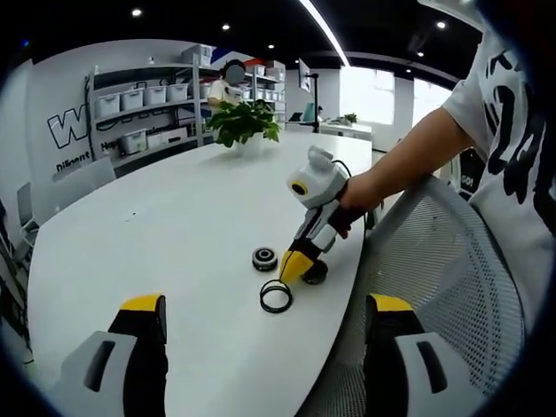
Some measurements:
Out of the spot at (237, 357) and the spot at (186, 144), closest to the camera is the spot at (237, 357).
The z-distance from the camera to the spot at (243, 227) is 40.4 centimeters.
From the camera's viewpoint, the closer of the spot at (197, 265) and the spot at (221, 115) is the spot at (197, 265).
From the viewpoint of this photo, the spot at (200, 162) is 88.3 centimeters away.
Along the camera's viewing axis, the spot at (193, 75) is 188.6 centimeters out.
